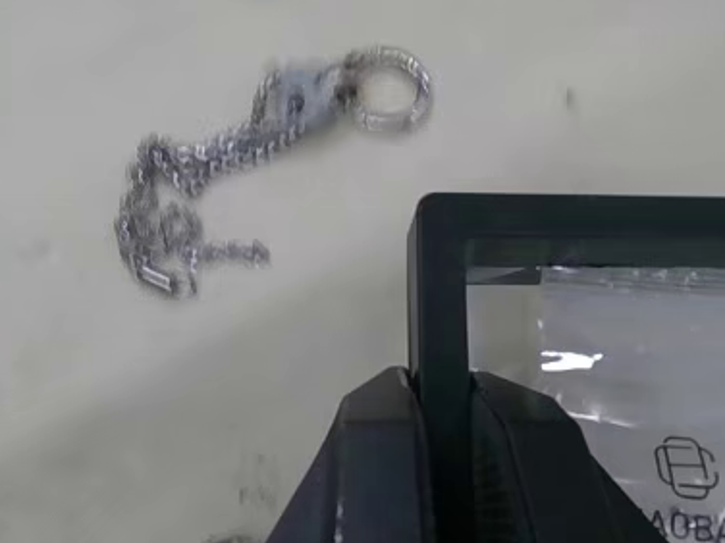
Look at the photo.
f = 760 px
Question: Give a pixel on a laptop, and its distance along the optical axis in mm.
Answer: not in frame

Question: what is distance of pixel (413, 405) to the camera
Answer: approximately 83 mm

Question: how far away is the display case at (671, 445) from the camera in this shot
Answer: approximately 94 mm

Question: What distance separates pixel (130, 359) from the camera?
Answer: approximately 140 mm

